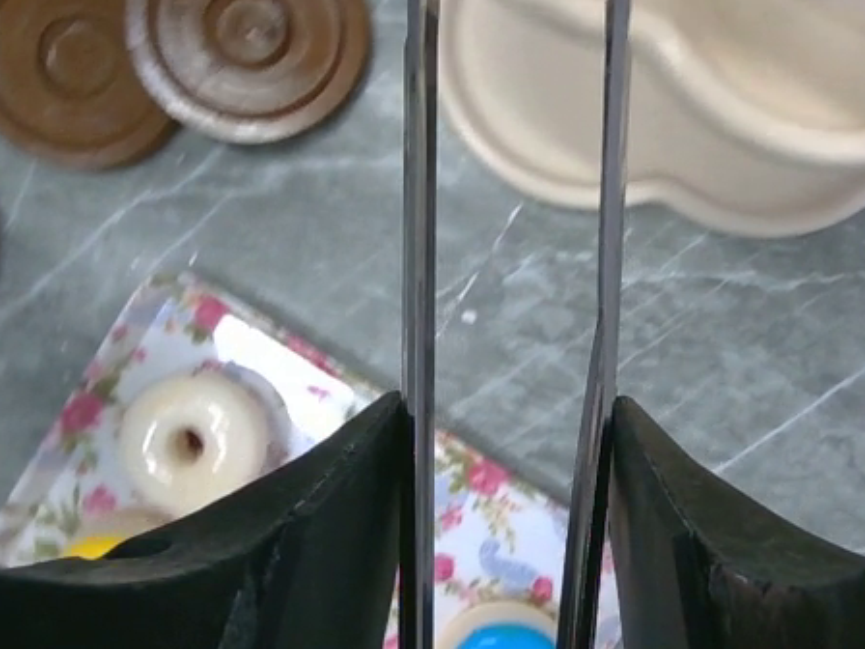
Which way should a virtual pan shift the view, left or right, so that the white doughnut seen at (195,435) drifts toward the edge?
right

Suppose the white doughnut is slid to the left in the camera's view while the gripper stays still. Relative to the gripper, is the white doughnut moving away from it or toward it?
away from it

